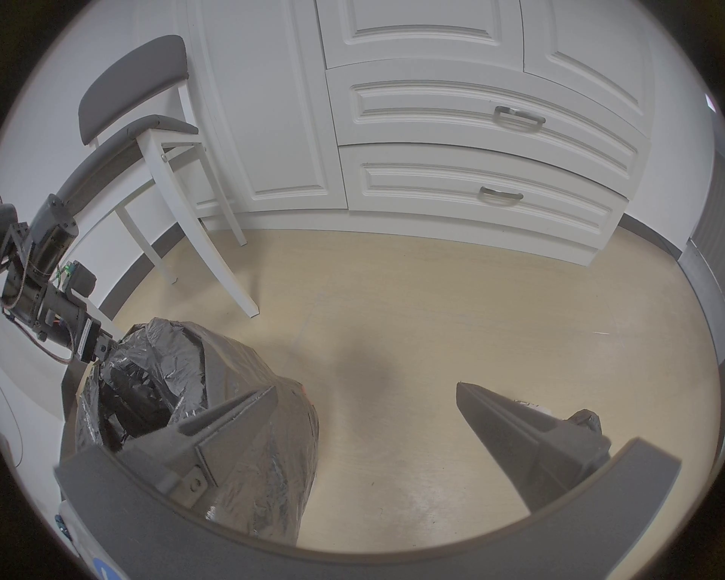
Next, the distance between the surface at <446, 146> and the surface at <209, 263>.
roughly 53.4 centimetres

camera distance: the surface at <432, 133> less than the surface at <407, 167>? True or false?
true

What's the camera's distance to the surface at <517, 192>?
roughly 36.1 centimetres

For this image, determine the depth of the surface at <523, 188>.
roughly 34.9 centimetres

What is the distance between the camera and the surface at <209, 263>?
roughly 30.1 centimetres

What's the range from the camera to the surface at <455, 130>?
roughly 31.2 centimetres

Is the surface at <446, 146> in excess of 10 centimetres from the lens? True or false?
true

